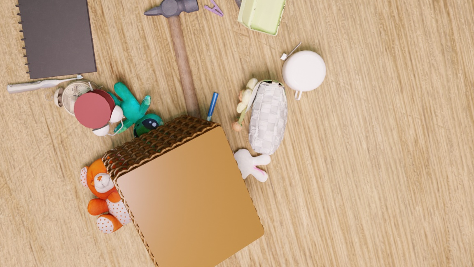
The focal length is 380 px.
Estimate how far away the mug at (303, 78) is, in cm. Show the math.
Edges: (284, 83), (322, 58)
Real size parallel to the image plane ≈ 10.6 cm
Size in the image = √((322 − 284)² + (83 − 58)²) = 45 px
Distance from the camera = focal length × real size ÷ size in the image = 380 × 10.6 ÷ 45 = 89.5 cm
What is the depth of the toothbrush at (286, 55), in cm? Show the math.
Edges: (281, 59), (300, 41)
Real size parallel to the image plane ≈ 5.7 cm
Size in the image = √((300 − 281)² + (59 − 41)²) = 26 px
Distance from the camera = focal length × real size ÷ size in the image = 380 × 5.7 ÷ 26 = 83.3 cm
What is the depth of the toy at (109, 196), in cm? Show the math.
Edges: (85, 166), (116, 230)
Real size parallel to the image plane ≈ 17.0 cm
Size in the image = √((116 − 85)² + (230 − 166)²) = 71 px
Distance from the camera = focal length × real size ÷ size in the image = 380 × 17.0 ÷ 71 = 91.0 cm
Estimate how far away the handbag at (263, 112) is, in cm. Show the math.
Edges: (261, 80), (261, 154)
Real size parallel to the image plane ≈ 17.1 cm
Size in the image = 154 − 80 = 74 px
Distance from the camera = focal length × real size ÷ size in the image = 380 × 17.1 ÷ 74 = 87.8 cm
